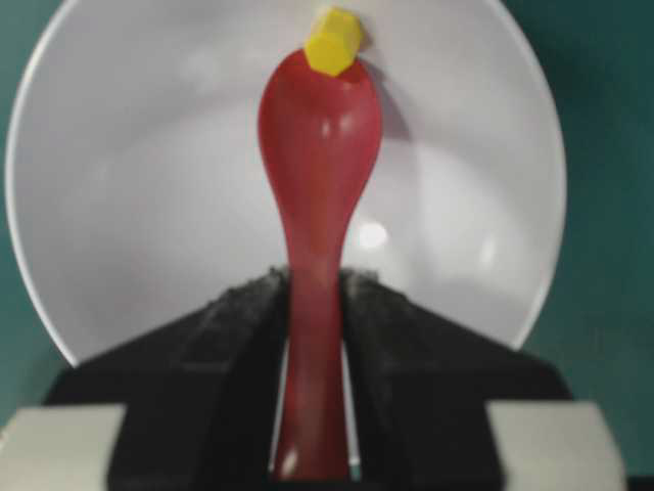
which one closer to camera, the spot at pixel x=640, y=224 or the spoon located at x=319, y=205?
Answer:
Closer: the spoon located at x=319, y=205
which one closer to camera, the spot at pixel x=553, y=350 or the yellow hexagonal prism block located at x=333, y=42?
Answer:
Closer: the yellow hexagonal prism block located at x=333, y=42
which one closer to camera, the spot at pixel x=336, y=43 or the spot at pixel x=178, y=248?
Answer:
Closer: the spot at pixel x=336, y=43
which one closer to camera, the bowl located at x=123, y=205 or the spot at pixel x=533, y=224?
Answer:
Closer: the spot at pixel x=533, y=224
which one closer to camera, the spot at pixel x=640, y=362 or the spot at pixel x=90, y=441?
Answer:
Closer: the spot at pixel x=90, y=441
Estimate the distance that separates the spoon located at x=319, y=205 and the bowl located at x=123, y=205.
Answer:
About 0.076m.
